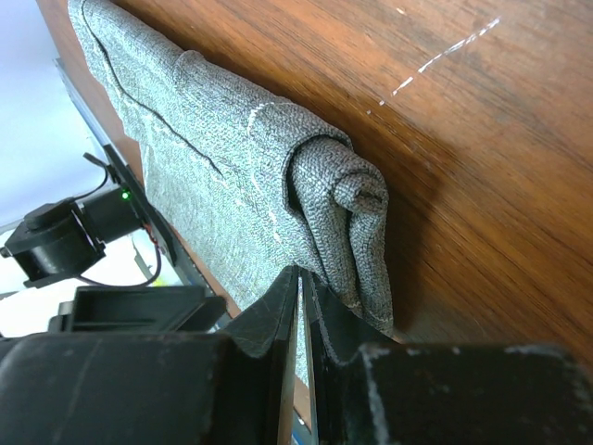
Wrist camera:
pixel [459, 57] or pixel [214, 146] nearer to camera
pixel [459, 57]

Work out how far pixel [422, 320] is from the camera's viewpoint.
11.6 centimetres

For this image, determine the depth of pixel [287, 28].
10.3 centimetres

